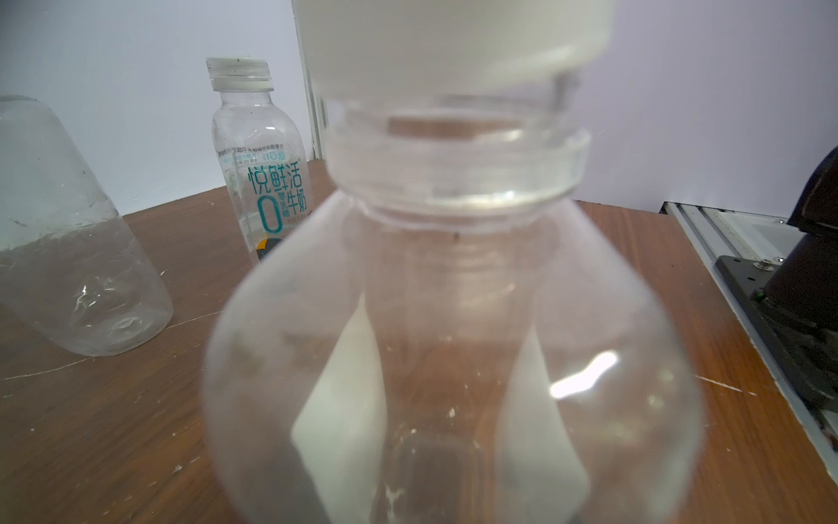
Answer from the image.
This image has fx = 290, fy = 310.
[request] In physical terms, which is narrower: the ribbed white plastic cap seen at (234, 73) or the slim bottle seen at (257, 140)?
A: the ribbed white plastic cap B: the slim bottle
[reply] A
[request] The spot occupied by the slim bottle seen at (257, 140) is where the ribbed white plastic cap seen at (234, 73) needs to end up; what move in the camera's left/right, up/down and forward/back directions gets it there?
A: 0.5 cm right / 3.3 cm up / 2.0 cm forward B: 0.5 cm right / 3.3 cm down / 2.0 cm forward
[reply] B
